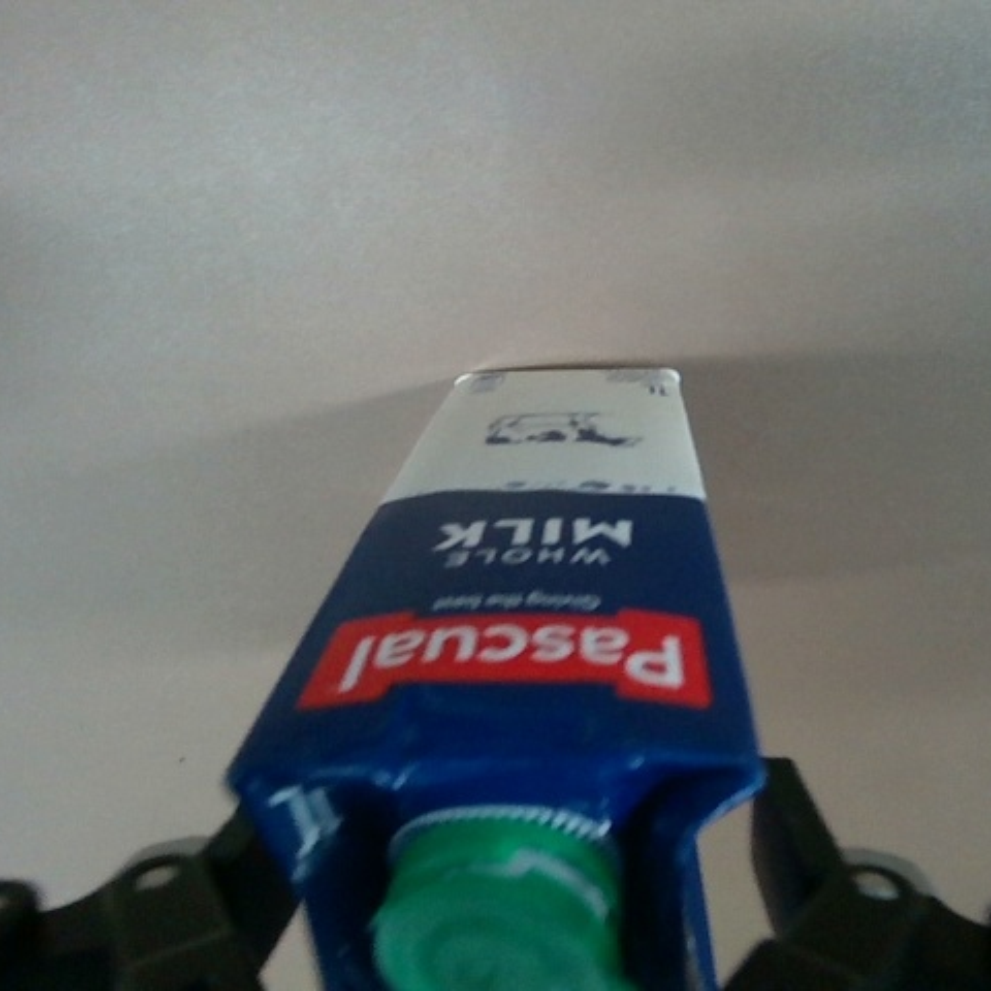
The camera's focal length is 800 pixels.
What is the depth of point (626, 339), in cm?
26.4
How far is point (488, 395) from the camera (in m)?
0.238
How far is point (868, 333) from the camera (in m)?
0.263
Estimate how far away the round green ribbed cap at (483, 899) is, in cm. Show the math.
True size: about 2.9 cm
Endpoints: (385, 899), (620, 899)
Size in pixels = 620 - 385 = 235 px
Depth = focal length * true size / size in pixels = 800 * 2.9 / 235 = 9.9 cm
